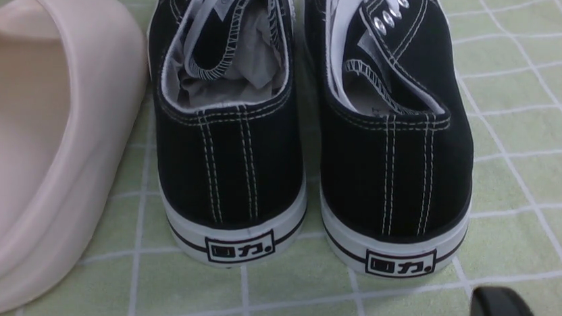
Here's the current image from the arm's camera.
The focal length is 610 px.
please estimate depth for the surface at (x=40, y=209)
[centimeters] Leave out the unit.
25.8
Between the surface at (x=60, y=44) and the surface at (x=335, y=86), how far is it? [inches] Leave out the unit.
8.0
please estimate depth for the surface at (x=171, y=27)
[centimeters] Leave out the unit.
27.1
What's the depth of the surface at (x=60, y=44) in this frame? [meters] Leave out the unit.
0.376
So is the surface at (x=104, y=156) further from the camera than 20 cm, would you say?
yes
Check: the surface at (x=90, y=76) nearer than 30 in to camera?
yes
